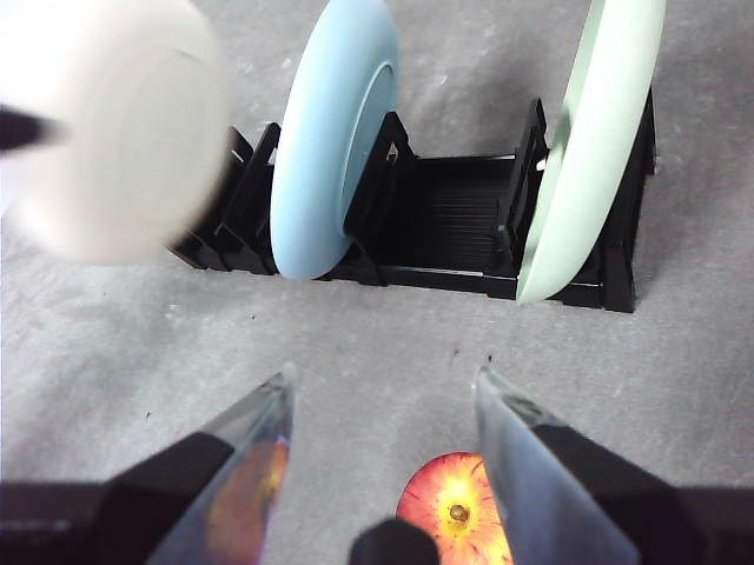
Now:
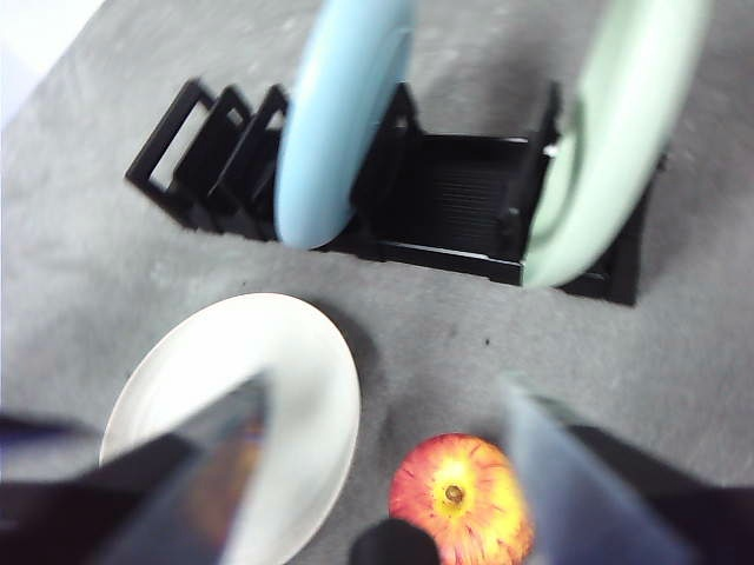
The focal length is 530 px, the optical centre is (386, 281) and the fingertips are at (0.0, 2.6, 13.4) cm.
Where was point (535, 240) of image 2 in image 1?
[527, 254]
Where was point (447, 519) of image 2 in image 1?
[452, 539]
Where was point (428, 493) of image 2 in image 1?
[433, 514]
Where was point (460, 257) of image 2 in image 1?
[458, 276]
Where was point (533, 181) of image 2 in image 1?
[521, 196]
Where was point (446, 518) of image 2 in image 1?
[452, 538]
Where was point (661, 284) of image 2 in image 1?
[658, 288]
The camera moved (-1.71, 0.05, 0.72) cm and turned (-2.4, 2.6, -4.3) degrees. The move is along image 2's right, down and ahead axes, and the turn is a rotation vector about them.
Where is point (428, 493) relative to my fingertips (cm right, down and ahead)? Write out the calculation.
Match in image 1: (433, 514)
Lens distortion: small
Without the rotation = (433, 514) rotated by (2.4, -2.6, 4.3) degrees = (392, 489)
Shift in x = 392 - 428 = -36 px
Pixels from centre = 392 - 386 = 6 px
Depth = (focal length * move right - pixels from centre * move ahead) / shift = (530 * (-1.71) - 6 * 0.72) / (-36) = (-906.3 - 4.32) / (-36) = -910.62 / (-36) = 25.3 cm
Right of the camera = (x - centre x) * depth / focal length = (428 - 386) * 25.3 / 530 = 2.0 cm
Down from the camera = (y - centre y) * depth / focal length = (493 - 281) * 25.3 / 530 = 10.1 cm
Offset = (right, down, depth) - fingertips = (2.0, 10.1, 25.3) - (0.0, 2.6, 13.4) = (2.0, 7.5, 11.9) cm
Between the fingers? no
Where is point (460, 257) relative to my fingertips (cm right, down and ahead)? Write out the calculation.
Match in image 1: (458, 276)
Lens distortion: small
Without the rotation = (458, 276) rotated by (2.4, -2.6, 4.3) degrees = (435, 258)
Shift in x = 435 - 460 = -25 px
Pixels from centre = 435 - 386 = 49 px
Depth = (focal length * move right - pixels from centre * move ahead) / shift = (530 * (-1.71) - 49 * 0.72) / (-25) = (-906.3 - 35.28) / (-25) = -941.58 / (-25) = 37.7 cm
Right of the camera = (x - centre x) * depth / focal length = (460 - 386) * 37.7 / 530 = 5.3 cm
Down from the camera = (y - centre y) * depth / focal length = (257 - 281) * 37.7 / 530 = -1.7 cm
Offset = (right, down, depth) - fingertips = (5.3, -1.7, 37.7) - (0.0, 2.6, 13.4) = (5.3, -4.3, 24.3) cm
Between the fingers? no
